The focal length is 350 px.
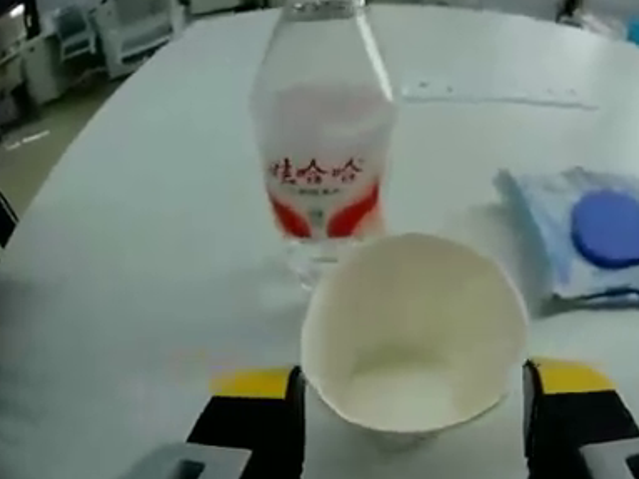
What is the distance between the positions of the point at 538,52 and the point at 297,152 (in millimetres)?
650

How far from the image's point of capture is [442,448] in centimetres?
14.0

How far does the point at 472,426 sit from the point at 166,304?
0.19 metres

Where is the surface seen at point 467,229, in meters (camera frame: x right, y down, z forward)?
(0.102, -0.006, 0.230)

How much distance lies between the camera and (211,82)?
0.45 metres

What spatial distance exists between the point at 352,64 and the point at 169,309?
0.593ft

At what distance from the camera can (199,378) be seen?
0.587ft

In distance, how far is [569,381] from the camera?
0.07 meters

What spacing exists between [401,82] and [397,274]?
0.35 metres

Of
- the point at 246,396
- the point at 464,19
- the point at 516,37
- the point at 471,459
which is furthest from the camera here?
the point at 464,19

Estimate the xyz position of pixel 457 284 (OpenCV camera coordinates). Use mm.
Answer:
(50, 17, 121)

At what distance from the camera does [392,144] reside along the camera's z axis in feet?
1.00

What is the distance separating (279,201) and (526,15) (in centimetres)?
171.2

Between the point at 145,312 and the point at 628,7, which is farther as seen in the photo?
the point at 628,7

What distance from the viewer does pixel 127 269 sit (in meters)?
0.24

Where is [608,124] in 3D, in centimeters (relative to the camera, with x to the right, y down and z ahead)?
(36.2, -14.7, 32.3)

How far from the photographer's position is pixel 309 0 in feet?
0.30

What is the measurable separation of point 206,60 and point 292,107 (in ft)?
1.71

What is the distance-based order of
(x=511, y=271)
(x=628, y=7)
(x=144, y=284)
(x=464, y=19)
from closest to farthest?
(x=511, y=271), (x=144, y=284), (x=464, y=19), (x=628, y=7)

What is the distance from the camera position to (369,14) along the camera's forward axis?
26.91 inches

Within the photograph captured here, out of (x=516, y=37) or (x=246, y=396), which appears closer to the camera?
(x=246, y=396)

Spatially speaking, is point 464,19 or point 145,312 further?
point 464,19

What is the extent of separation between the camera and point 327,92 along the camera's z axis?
108 millimetres
